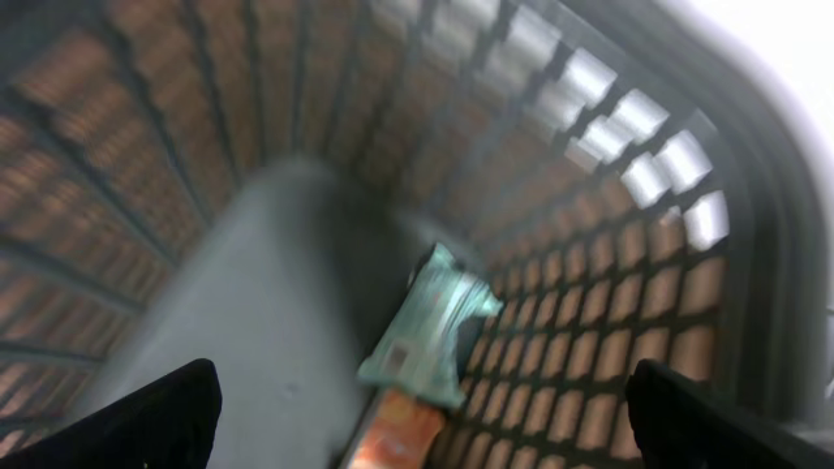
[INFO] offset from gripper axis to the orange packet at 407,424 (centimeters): left 0.9, then down 18.9
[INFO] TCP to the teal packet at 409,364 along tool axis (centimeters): 17.8
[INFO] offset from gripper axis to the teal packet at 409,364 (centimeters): left 0.8, then down 16.0
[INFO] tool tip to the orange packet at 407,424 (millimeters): 240
